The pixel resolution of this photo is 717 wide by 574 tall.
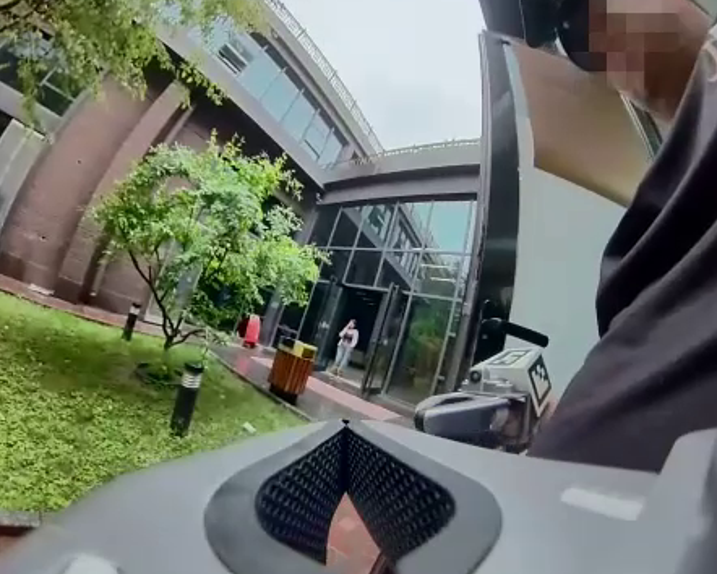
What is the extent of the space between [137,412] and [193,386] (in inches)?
23.57

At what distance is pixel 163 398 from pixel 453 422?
2.415 meters

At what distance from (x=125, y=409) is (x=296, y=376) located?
1987mm

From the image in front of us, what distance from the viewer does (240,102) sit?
4.807m

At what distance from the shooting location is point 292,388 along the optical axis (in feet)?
9.655

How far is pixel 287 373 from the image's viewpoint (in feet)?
9.562

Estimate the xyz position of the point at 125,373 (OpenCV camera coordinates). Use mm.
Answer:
(-2249, 801, 1693)

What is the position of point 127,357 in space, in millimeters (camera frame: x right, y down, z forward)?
(-2639, 760, 2048)

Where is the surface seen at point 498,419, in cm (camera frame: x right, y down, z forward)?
(15.1, 13.6, 22.0)

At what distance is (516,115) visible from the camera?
0.586m

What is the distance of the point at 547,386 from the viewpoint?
24.8cm

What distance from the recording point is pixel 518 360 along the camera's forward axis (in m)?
0.260

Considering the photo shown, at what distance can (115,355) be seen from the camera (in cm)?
194.5

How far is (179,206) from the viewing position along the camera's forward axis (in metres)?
1.956

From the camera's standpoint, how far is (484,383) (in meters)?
0.269

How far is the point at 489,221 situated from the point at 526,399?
39.4cm

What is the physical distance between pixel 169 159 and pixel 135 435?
2.411 meters

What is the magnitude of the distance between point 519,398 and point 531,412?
28 mm
